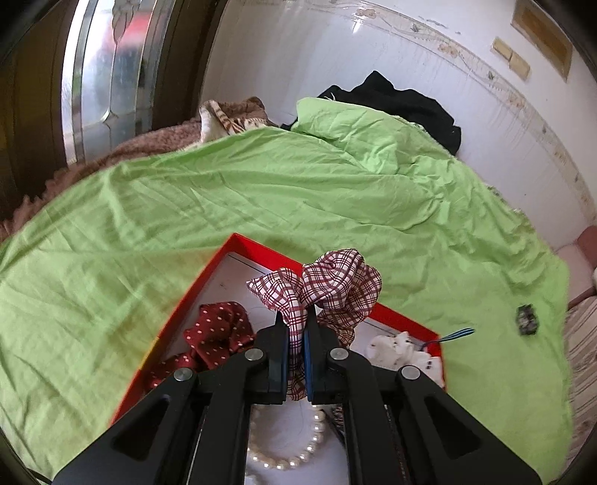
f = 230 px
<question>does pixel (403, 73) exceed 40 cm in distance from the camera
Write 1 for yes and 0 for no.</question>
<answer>1</answer>
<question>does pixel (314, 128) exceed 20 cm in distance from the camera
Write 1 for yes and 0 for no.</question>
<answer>1</answer>
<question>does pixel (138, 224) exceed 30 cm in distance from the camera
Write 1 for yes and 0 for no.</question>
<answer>0</answer>
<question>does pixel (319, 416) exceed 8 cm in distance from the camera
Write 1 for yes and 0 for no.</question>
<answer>1</answer>
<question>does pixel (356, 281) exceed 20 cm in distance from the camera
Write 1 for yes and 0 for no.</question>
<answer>0</answer>
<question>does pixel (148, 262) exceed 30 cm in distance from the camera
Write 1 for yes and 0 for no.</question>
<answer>0</answer>
